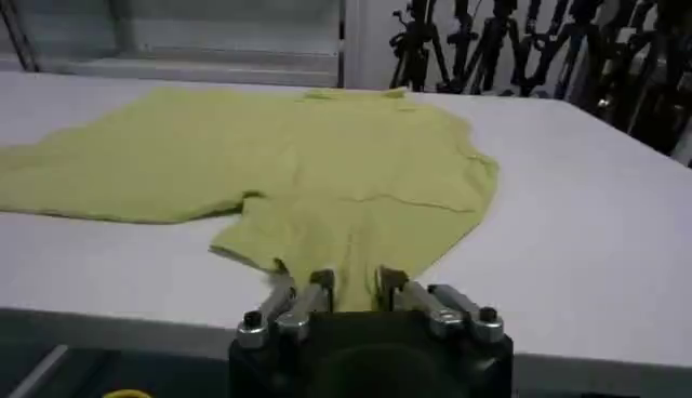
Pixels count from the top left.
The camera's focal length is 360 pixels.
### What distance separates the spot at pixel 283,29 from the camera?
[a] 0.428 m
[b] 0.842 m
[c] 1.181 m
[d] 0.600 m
[c] 1.181 m

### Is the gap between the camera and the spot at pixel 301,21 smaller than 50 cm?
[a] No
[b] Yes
[a] No

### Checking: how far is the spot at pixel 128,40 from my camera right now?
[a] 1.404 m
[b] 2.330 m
[a] 1.404 m

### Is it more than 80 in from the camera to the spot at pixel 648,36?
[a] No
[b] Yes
[a] No

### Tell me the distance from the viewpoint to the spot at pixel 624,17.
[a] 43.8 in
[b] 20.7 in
[a] 43.8 in

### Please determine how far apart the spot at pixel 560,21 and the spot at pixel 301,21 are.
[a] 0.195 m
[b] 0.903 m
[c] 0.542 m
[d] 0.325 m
[b] 0.903 m

